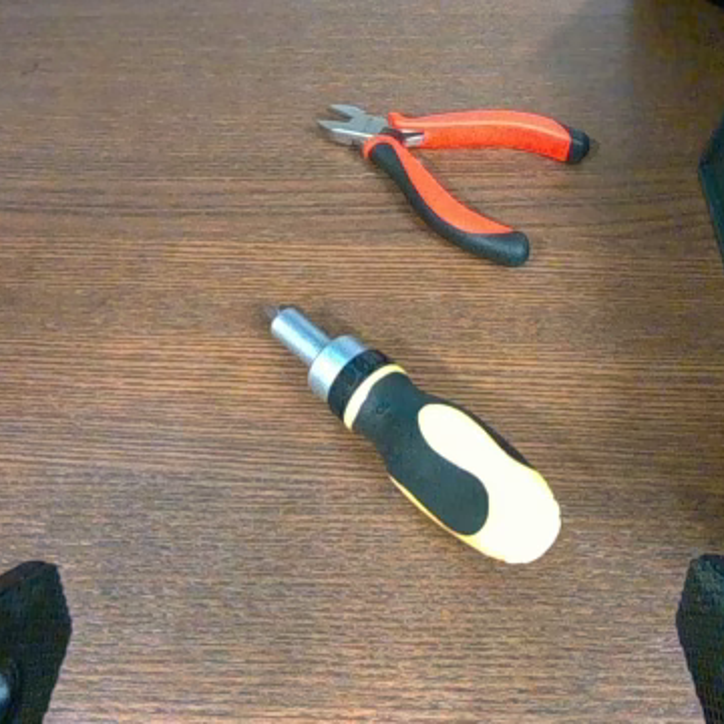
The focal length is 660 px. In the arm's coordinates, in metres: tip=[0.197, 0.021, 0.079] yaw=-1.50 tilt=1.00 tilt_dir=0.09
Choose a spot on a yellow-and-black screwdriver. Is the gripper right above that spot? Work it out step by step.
Yellow-and-black screwdriver: pixel (463, 475)
Where the gripper would land: (385, 670)
Offset right in the picture ≈ 0.021 m
Offset up in the picture ≈ 0.044 m
Picture right, in the arm's axes = (cos(yaw), sin(yaw)) = (cos(-1.50), sin(-1.50)) = (0.071, -0.997)
Picture up, in the arm's axes = (-sin(yaw), cos(yaw)) = (0.997, 0.071)
Move = offset right * picture right + offset up * picture up = 0.021 * (0.071, -0.997) + 0.044 * (0.997, 0.071) = (0.045, -0.018) m
New position = tip + move = (0.197, 0.021) + (0.045, -0.018) = (0.242, 0.003) m
Distance to move = sqrt(0.045^2 + (-0.018)^2) = 0.048 m
Lined up (within 0.02 m)? 0.048 >= 0.02, so no
